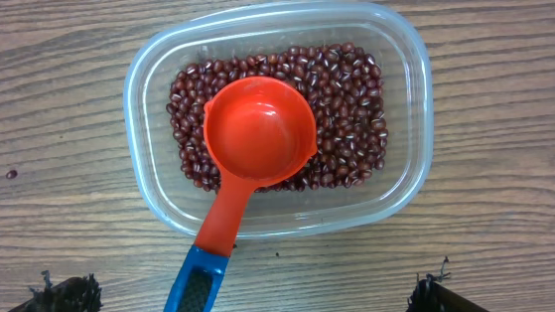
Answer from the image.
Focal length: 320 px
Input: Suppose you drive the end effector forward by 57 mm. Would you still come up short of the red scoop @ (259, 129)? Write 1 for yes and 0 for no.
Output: 1
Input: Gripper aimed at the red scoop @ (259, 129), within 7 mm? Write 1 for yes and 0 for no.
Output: 0
